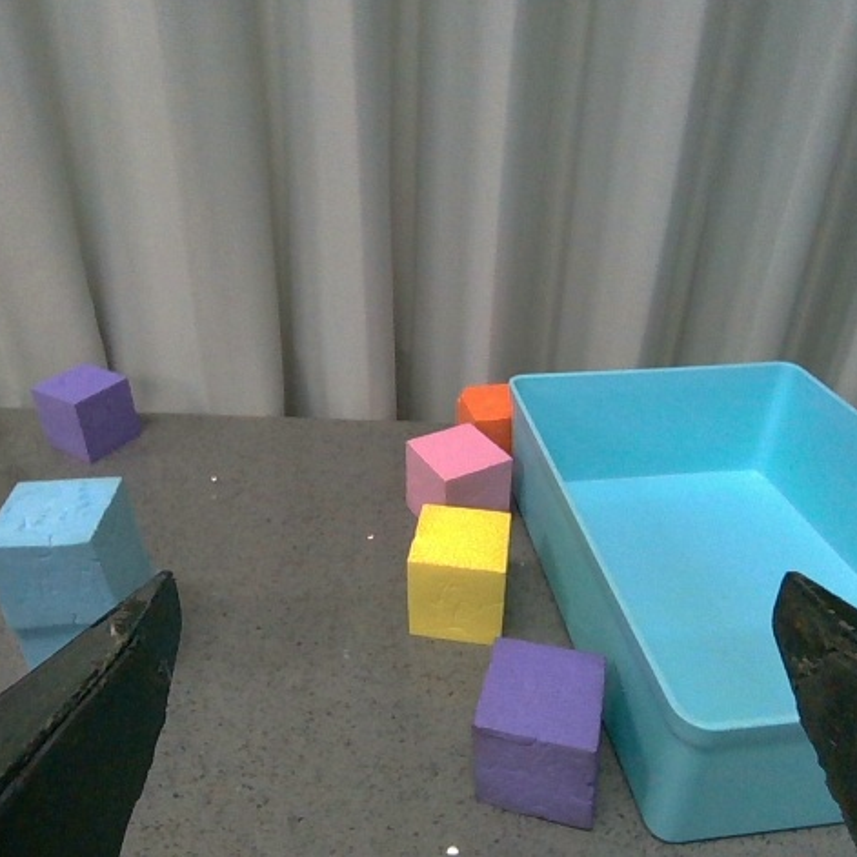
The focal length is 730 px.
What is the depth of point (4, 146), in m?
0.586
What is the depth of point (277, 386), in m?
0.732
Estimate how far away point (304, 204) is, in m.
0.645
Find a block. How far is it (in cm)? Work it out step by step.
Position in the image: (541, 701)
Endpoints: (531, 814), (543, 647)
Apparent size = sqrt((543 - 531)^2 + (814 - 647)^2) = 167 px
Real size: about 8.1 cm
Distance = focal length * real size / apparent size = 730 * 8.1 / 167 = 35.4 cm
